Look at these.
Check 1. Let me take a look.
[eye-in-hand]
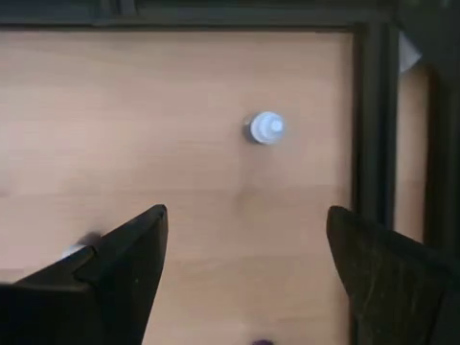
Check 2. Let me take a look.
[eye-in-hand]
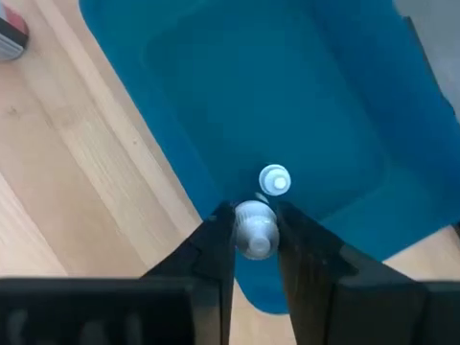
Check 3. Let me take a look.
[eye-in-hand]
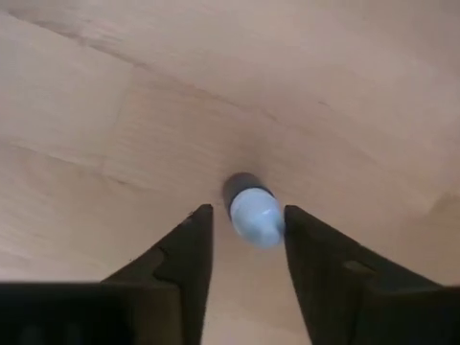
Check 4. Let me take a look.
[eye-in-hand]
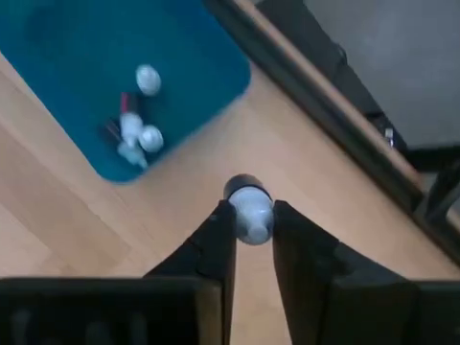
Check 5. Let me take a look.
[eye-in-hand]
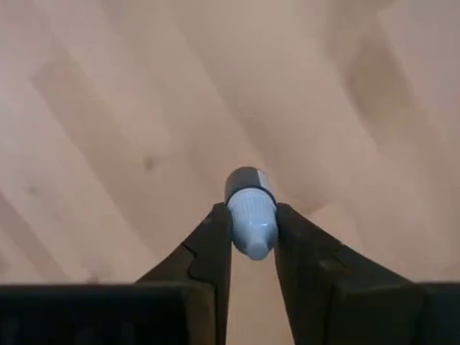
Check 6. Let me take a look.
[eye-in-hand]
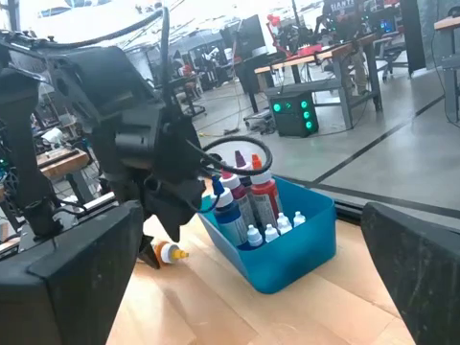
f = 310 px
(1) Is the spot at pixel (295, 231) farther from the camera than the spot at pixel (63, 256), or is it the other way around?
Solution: the spot at pixel (295, 231)
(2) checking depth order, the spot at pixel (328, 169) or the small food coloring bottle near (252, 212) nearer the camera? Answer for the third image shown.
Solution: the small food coloring bottle near (252, 212)
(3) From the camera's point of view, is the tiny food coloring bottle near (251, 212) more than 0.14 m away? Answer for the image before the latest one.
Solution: no
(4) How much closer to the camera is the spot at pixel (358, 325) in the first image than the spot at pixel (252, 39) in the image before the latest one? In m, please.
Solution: 0.046 m
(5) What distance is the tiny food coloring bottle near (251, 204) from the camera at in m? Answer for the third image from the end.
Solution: 0.101 m
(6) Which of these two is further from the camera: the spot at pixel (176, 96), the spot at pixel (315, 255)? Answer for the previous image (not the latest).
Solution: the spot at pixel (176, 96)
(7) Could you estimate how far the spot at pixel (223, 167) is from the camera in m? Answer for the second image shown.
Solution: 0.205 m
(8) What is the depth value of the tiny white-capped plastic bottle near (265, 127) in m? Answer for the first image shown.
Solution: 0.172 m
